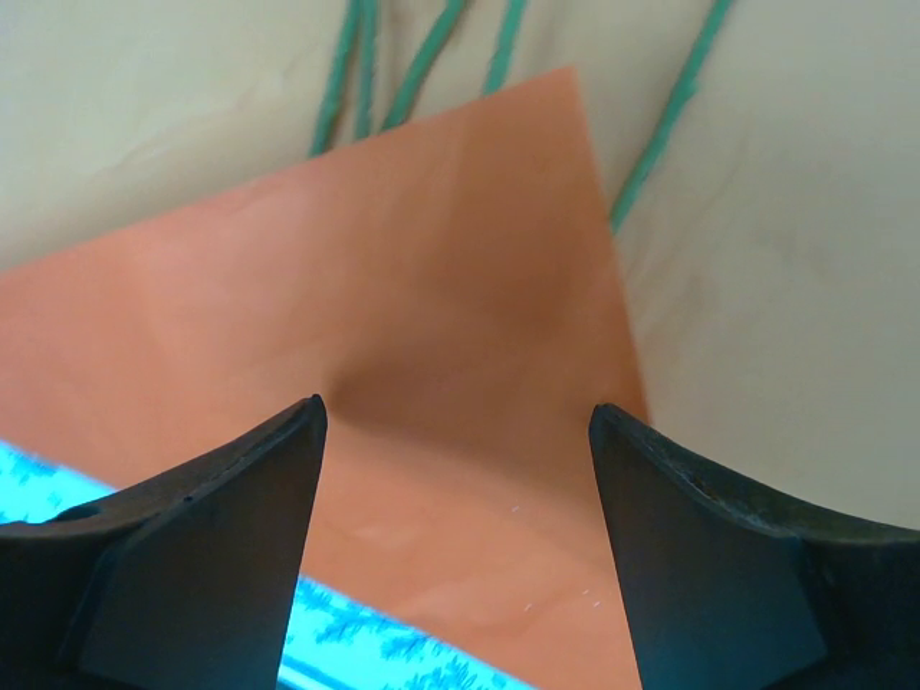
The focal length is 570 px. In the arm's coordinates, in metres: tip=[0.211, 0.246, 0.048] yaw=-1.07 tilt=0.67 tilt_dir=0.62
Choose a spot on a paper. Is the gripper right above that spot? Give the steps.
Paper: pixel (420, 276)
Where the gripper would land: (468, 379)
Offset right in the picture: about -0.015 m
Offset up in the picture: about 0.033 m
Picture right, in the arm's axes = (cos(yaw), sin(yaw)) = (cos(-1.07), sin(-1.07)) = (0.480, -0.877)
Picture up, in the arm's axes = (-sin(yaw), cos(yaw)) = (0.877, 0.480)
Move = offset right * picture right + offset up * picture up = -0.015 * (0.480, -0.877) + 0.033 * (0.877, 0.480) = (0.022, 0.029) m
Goal = tip + move = (0.211, 0.246) + (0.022, 0.029) = (0.233, 0.275) m
Length of the move = sqrt(0.022^2 + 0.029^2) = 0.036 m
Lined up (within 0.02 m)? 0.036 >= 0.02, so no
